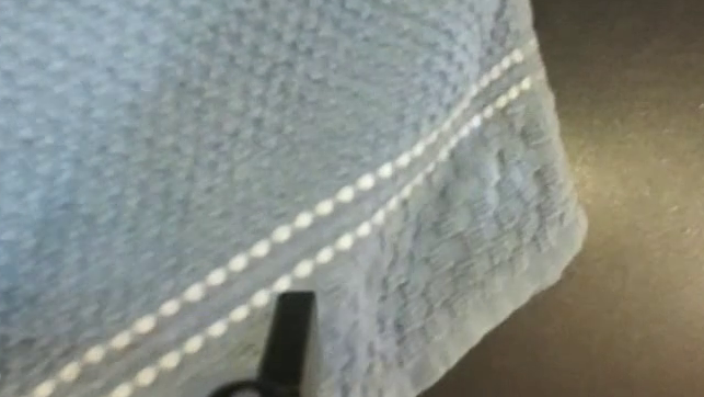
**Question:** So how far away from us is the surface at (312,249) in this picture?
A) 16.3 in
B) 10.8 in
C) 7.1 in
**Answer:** C

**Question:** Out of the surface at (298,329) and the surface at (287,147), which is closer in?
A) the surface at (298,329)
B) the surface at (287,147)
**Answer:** A

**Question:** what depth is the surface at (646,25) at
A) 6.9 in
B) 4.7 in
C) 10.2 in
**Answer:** C

